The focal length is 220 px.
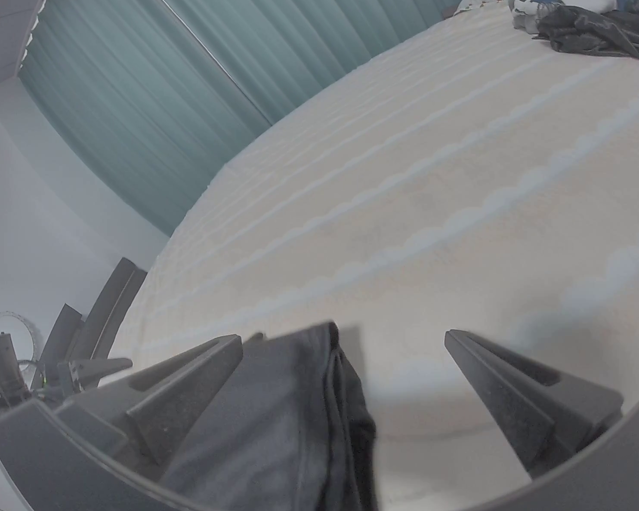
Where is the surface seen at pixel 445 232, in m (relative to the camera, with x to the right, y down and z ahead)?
(0.078, -0.013, 0.126)

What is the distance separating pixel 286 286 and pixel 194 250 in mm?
353

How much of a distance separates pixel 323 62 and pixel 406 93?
3.814 feet

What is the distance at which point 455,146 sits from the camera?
0.511 ft

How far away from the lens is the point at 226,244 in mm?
346

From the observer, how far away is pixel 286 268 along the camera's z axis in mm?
208

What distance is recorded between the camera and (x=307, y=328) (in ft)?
0.481

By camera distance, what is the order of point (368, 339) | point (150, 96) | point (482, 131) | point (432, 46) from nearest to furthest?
point (368, 339)
point (482, 131)
point (432, 46)
point (150, 96)

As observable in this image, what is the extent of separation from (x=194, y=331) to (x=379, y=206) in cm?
25.3

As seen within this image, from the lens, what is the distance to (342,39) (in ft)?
3.032

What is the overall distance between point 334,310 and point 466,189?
4.84 inches

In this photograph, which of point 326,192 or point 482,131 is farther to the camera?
point 326,192

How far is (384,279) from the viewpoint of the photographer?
13.7 centimetres

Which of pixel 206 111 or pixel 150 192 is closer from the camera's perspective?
pixel 206 111

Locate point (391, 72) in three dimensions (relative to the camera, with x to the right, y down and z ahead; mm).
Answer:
(174, -449, 421)

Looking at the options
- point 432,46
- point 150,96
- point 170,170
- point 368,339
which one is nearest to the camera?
point 368,339

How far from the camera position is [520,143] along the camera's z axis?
11.4 cm

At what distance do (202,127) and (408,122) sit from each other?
5.343 ft

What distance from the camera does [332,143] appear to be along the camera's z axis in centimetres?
32.8

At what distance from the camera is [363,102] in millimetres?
381

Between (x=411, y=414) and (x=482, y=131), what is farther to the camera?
(x=482, y=131)

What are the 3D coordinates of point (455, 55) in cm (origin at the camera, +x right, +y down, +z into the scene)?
(25.6, -37.3, 27.2)

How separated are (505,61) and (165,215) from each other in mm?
2471
